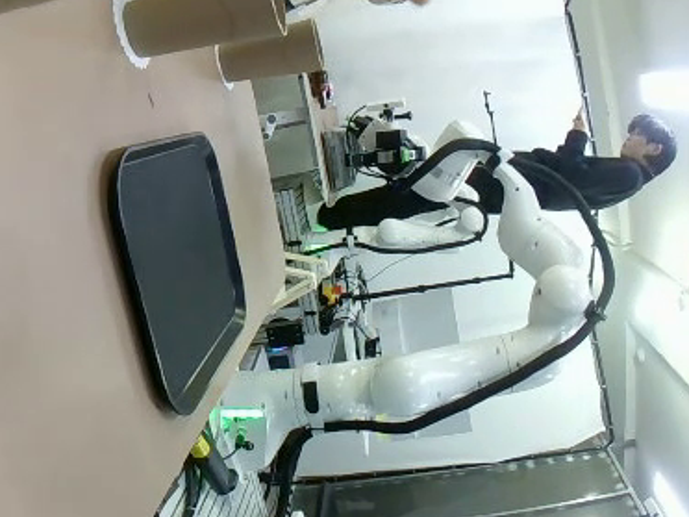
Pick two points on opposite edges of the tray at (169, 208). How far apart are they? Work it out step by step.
Actual span ≈ 27.3 cm
Edges: (154, 143), (207, 389)
Apparent span = √((207 - 154)² + (389 - 143)²) = 252 px
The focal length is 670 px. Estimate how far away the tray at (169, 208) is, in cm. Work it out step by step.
Depth = focal length · actual span / apparent span = 670 · 27.3 / 252 = 72.6 cm
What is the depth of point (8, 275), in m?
0.40
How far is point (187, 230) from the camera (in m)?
0.80
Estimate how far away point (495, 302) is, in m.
2.96
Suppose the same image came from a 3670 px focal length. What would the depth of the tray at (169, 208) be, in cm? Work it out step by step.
Depth = focal length · actual span / apparent span = 3670 · 27.3 / 252 = 397.6 cm
